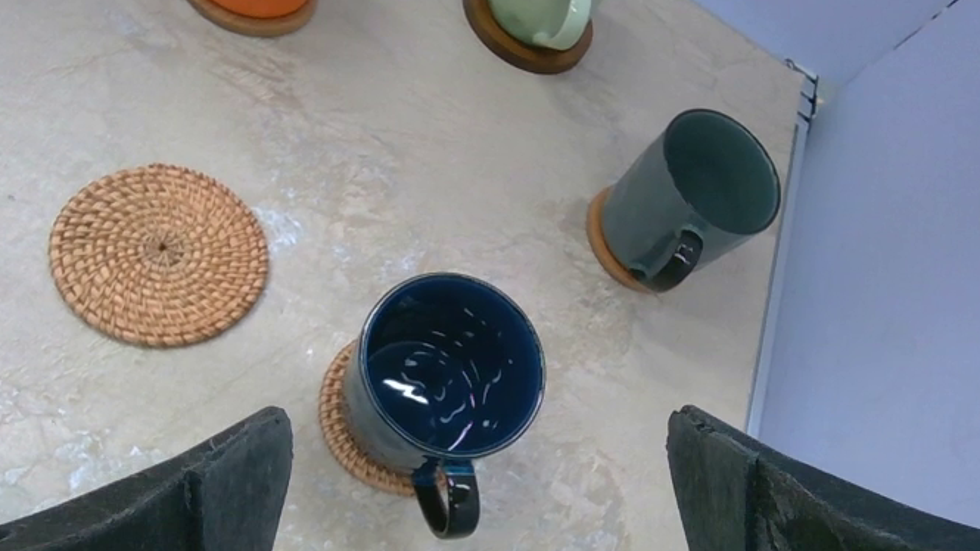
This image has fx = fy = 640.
<question>What is the true length of the dark grey-green cup at (x=663, y=204), not its size in pixels (centimeters)? Number only.</question>
<answer>11.5</answer>
<question>Now find how far the dark blue cup at (x=445, y=366) is from the dark grey-green cup at (x=663, y=204). Give it in centimeters. Number only.</question>
<answer>16.5</answer>
<question>Estimate the dark grey-green cup at (x=663, y=204)'s real width, not how big it looks in the image. Give it in centimeters. Number only.</question>
<answer>8.1</answer>
